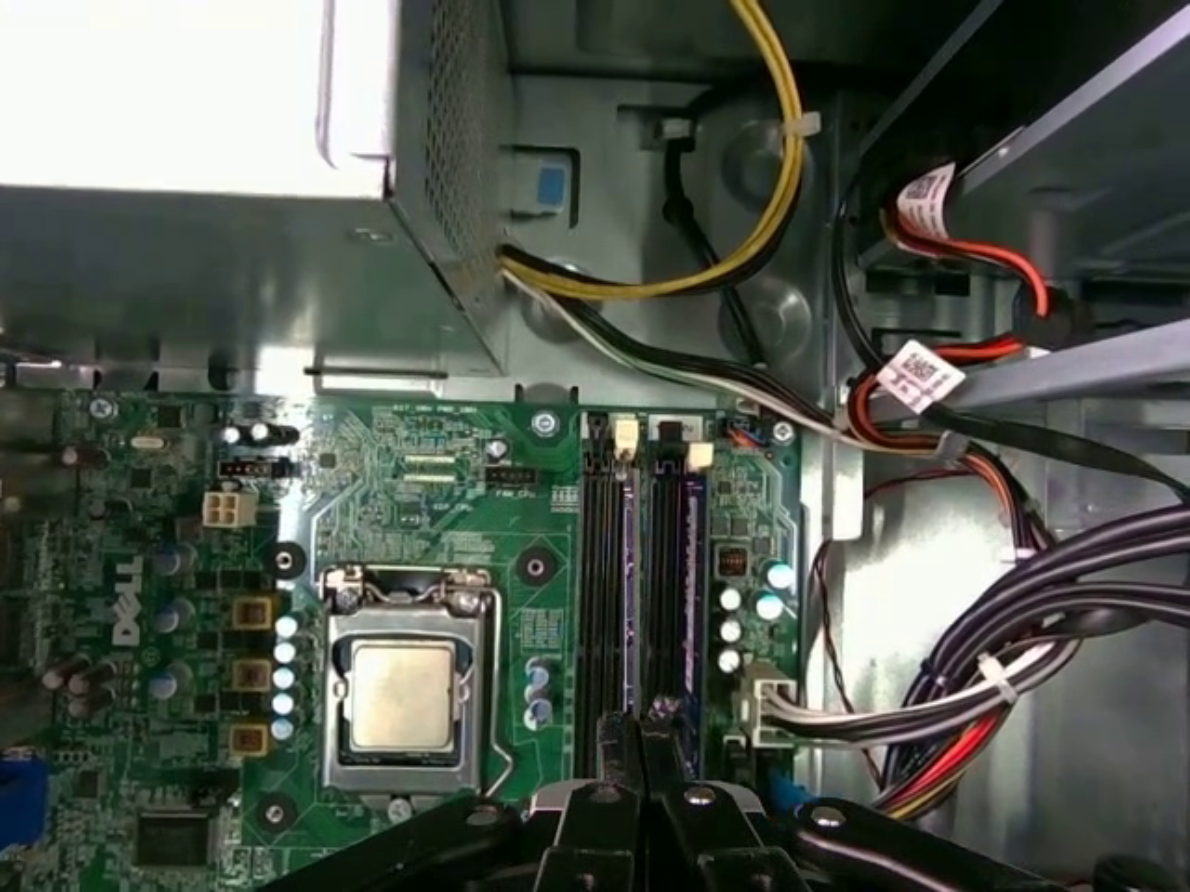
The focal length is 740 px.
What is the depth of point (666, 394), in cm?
23.3
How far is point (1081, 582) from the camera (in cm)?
16.6
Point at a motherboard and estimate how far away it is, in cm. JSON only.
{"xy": [294, 621], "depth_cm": 21.3}
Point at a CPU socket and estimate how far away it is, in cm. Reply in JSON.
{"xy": [406, 679], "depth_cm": 21.4}
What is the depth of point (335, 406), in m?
0.222
